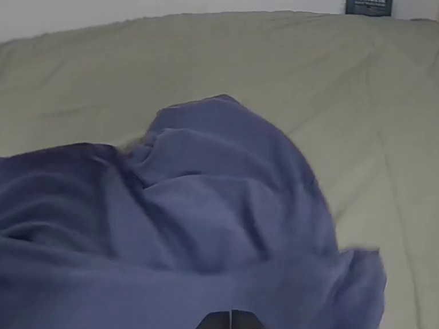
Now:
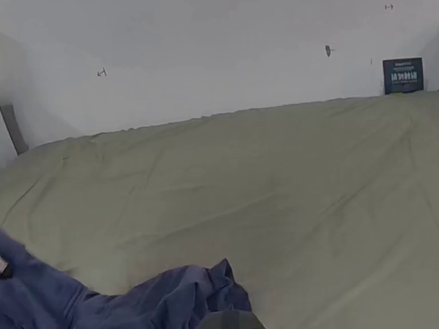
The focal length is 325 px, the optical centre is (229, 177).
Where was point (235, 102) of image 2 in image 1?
[167, 6]
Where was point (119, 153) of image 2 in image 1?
[20, 64]
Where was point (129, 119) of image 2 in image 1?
[46, 23]
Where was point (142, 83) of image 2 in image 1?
out of view
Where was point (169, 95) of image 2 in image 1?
out of view
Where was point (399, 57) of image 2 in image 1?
out of view
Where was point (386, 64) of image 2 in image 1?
out of view
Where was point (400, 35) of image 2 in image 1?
out of view
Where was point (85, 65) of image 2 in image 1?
out of view
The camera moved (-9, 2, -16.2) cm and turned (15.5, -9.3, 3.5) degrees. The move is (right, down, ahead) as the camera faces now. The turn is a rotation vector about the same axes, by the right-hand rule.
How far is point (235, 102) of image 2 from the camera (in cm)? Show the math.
Match in image 1: (167, 6)
Lens distortion: too large to triangulate
Depth ≈ 134.1 cm
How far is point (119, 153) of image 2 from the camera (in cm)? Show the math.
Match in image 1: (20, 64)
Lens distortion: too large to triangulate
Depth ≈ 105.2 cm
